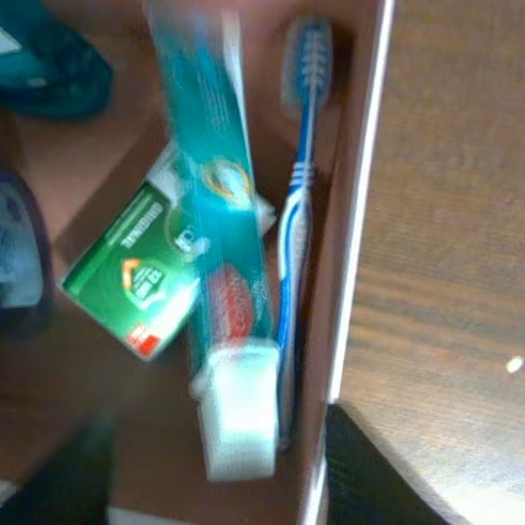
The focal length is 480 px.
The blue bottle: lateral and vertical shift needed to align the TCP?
70 mm left and 70 mm up to line up with the blue bottle.
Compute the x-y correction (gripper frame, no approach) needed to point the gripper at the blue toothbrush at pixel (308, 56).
You'd go 46 mm right and 67 mm up.
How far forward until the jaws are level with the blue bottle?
The blue bottle is 112 mm ahead.
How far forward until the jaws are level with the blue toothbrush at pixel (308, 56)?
Estimated 146 mm.
